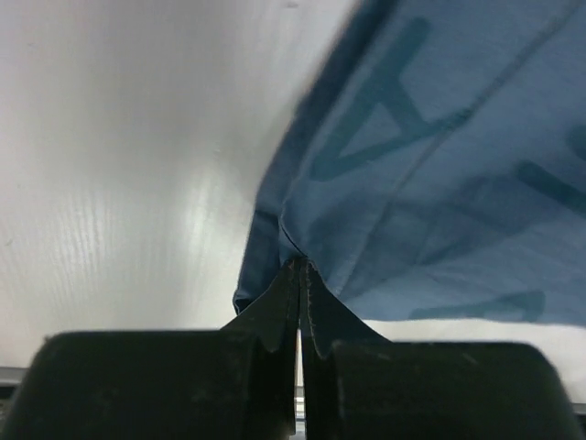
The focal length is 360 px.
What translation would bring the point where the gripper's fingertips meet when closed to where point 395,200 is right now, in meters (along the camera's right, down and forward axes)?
(0.045, -0.029, 0.021)

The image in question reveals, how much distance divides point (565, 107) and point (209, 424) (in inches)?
6.52

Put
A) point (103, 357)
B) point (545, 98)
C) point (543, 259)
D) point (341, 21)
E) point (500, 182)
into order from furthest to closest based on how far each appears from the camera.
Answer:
point (543, 259), point (500, 182), point (545, 98), point (341, 21), point (103, 357)

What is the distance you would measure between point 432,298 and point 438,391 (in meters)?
0.21

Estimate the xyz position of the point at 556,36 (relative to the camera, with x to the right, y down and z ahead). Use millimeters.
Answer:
(86, -61, 118)

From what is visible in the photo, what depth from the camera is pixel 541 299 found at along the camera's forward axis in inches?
9.19

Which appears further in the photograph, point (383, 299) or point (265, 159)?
point (383, 299)

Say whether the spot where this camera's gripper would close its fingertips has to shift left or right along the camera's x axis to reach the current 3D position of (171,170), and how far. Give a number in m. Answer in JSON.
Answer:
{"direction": "left", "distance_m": 0.053}

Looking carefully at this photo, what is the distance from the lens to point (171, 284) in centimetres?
20.6

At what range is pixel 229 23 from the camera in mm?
108

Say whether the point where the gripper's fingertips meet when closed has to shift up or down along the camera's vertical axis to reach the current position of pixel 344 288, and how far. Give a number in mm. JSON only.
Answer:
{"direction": "down", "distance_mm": 22}

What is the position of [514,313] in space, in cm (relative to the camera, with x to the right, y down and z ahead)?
(15.1, 6.5, 24.8)

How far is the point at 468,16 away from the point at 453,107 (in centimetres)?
3.3

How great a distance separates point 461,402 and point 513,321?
275mm

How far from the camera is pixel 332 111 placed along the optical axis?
0.439 ft

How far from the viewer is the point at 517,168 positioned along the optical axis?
0.520 ft

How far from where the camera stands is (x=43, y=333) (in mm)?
239

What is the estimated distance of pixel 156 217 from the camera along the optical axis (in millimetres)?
167

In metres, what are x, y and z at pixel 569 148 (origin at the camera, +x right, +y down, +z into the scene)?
(0.115, -0.030, 0.150)

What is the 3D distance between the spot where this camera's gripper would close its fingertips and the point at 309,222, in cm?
3.1

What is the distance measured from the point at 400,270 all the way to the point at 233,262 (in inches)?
3.75

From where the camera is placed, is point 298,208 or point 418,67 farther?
point 298,208

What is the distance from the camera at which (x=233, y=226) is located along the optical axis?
0.17 meters

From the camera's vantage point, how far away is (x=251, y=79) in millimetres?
121

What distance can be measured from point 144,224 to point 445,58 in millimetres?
145

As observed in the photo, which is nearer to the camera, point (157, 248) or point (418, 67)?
point (418, 67)

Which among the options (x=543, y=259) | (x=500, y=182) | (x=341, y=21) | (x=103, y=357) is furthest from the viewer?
(x=543, y=259)
